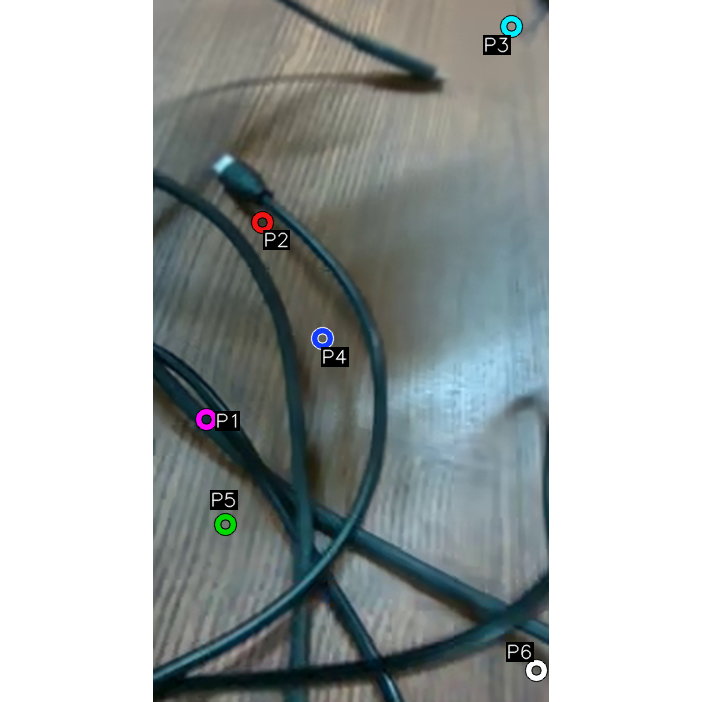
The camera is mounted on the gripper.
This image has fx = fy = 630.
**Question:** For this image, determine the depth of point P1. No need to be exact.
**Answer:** approx. 6 inches

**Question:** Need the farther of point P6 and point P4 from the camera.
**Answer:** point P4

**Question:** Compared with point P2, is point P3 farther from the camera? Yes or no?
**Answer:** yes

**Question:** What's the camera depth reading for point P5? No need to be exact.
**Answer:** approx. 6 inches

